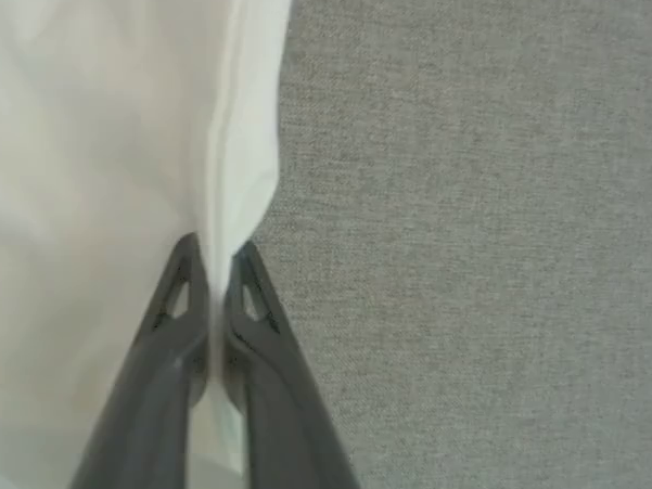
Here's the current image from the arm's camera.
Seen from the camera, pixel (306, 114) lies at a depth of 5.6 inches.
The camera sees pixel (598, 68) at a depth of 6.8 inches.
The z-distance from the camera to pixel (485, 325) is 6.8 inches.
